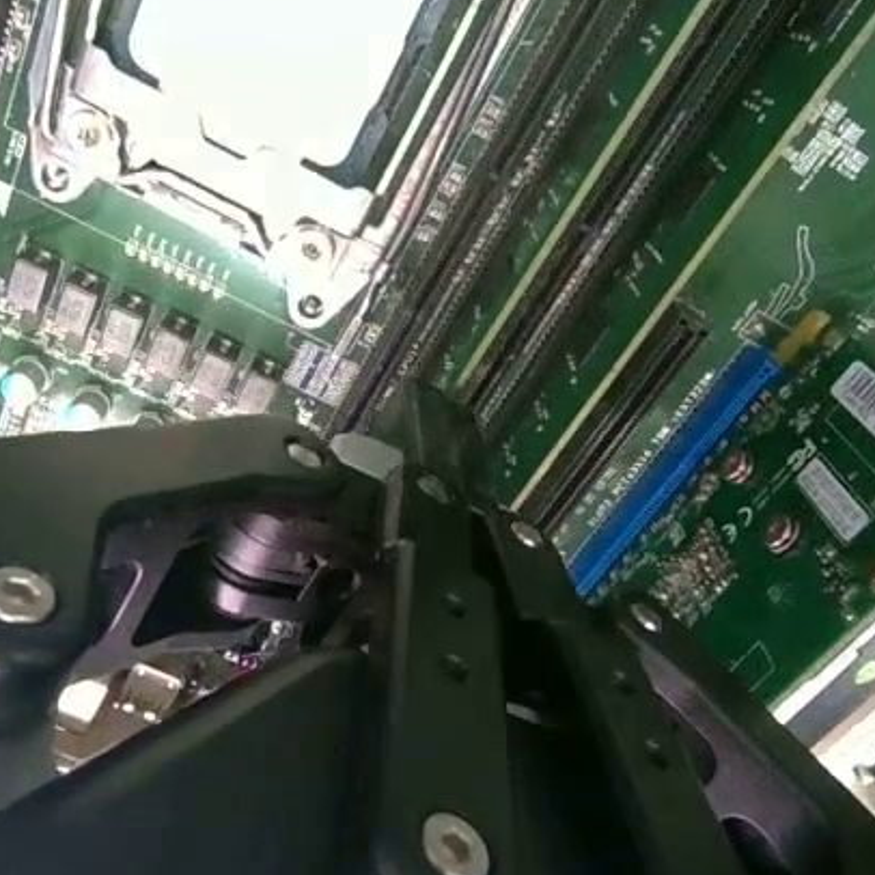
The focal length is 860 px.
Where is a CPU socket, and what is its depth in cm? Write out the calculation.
Position in the image: (266, 100)
Opposite edges: (31, 147), (434, 147)
Size in the image = 434 - 31 = 403 px
Real size: about 7.7 cm
Distance from the camera = focal length * real size / size in the image = 860 * 7.7 / 403 = 16.4 cm
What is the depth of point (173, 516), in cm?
9.5
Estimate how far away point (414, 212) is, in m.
0.166
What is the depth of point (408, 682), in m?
0.079
